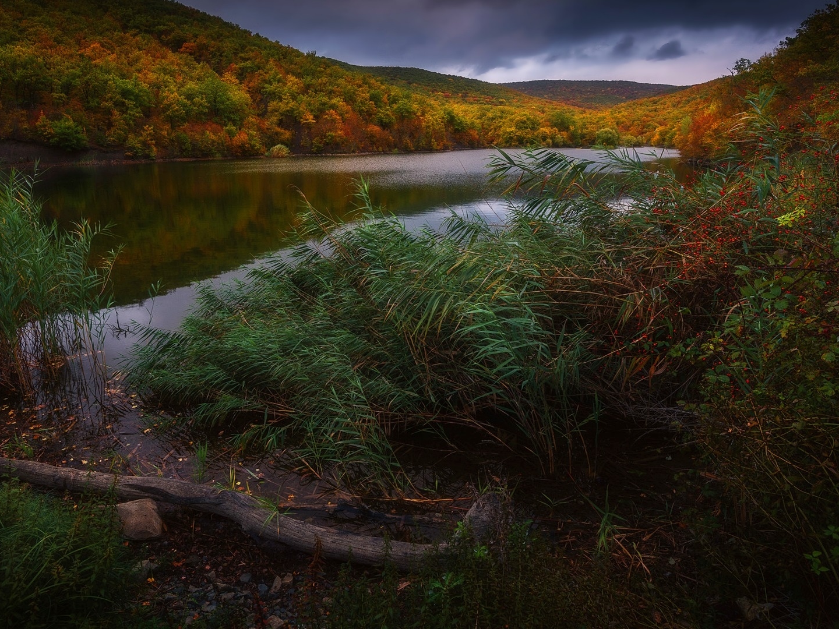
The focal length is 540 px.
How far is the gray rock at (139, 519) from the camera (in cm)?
358.2
